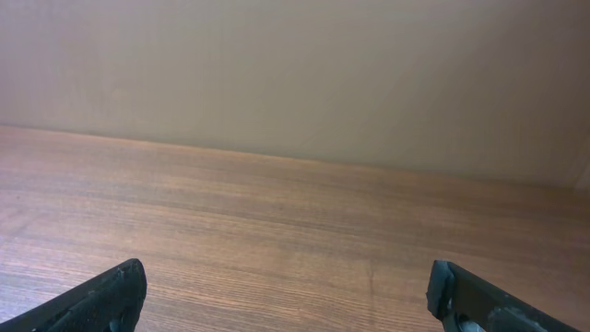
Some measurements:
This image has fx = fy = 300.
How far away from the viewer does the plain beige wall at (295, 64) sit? I'd estimate 22.5 inches.
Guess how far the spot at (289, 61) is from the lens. It's roughly 22.4 inches from the lens.
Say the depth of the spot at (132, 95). Maybe 25.0 inches.
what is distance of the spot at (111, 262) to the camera 13.3 inches.
